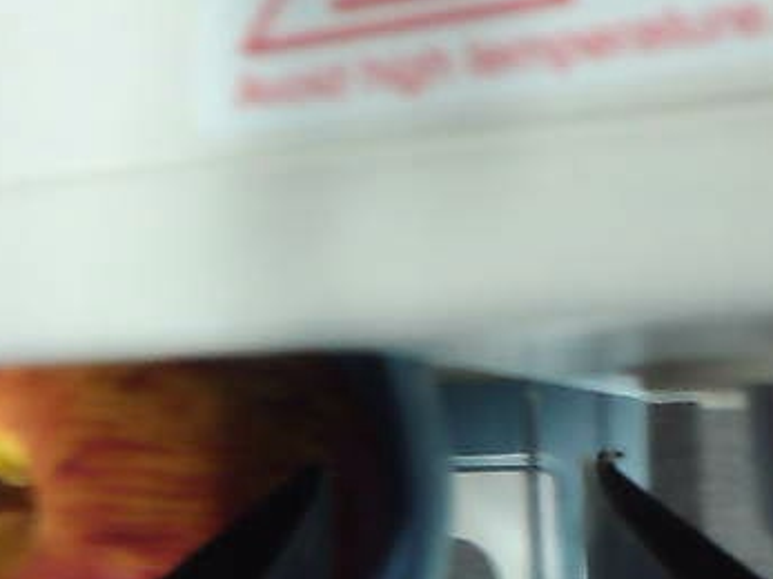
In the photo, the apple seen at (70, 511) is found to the left of the gripper.
